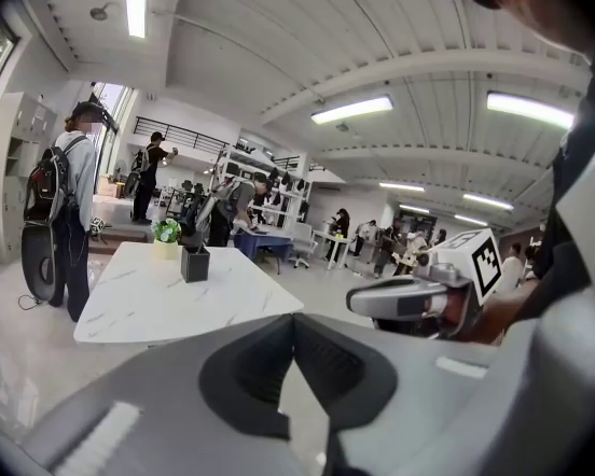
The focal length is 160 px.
From where the picture was taken, the surface at [344, 235] is about 4.20 m away.
As far as I can tell, the surface at [324, 257] is 4.66 m from the camera.
In camera coordinates, the surface at [364, 320] has a depth of 1.99 m.
The surface at [245, 247] sits 2.30 m from the camera.
